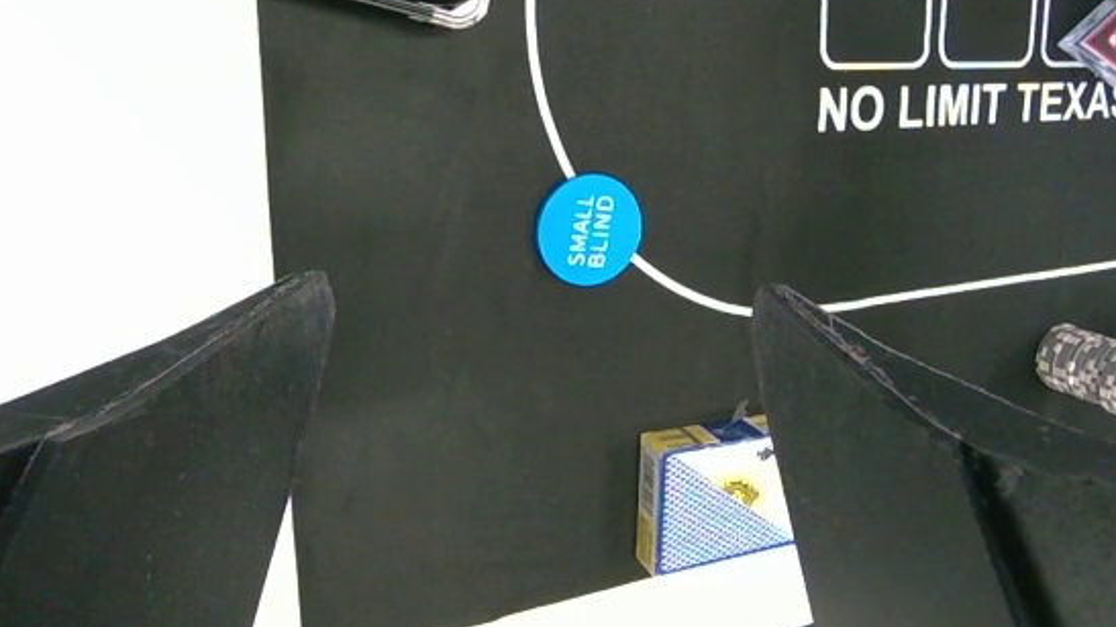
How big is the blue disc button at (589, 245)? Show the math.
Real span: about 5.1 cm
Endpoints: (589, 174), (589, 286)
Span in pixels = 286 - 174 = 112 px
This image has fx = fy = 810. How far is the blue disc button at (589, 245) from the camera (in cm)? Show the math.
Distance = focal length * real span / span in pixels = 810 * 5.1 / 112 = 36.9 cm
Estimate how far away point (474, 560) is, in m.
0.367
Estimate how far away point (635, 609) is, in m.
0.407
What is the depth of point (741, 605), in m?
0.434
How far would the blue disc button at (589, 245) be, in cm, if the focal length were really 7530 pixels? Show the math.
Distance = focal length * real span / span in pixels = 7530 * 5.1 / 112 = 342.9 cm
